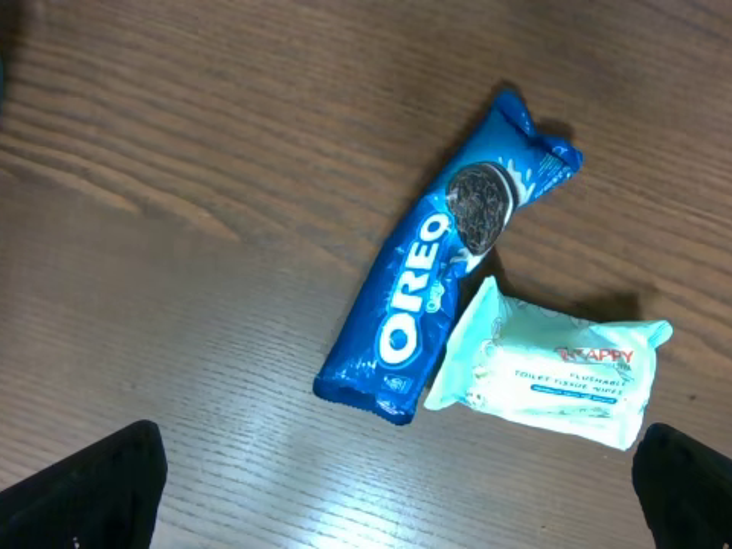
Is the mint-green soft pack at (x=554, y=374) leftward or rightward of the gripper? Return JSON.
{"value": "right"}

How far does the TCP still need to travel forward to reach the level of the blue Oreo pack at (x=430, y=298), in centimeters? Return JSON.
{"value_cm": 16.5}

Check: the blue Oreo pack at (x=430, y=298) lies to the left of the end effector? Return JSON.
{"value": false}

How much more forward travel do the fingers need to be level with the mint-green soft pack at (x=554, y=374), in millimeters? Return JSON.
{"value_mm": 143}

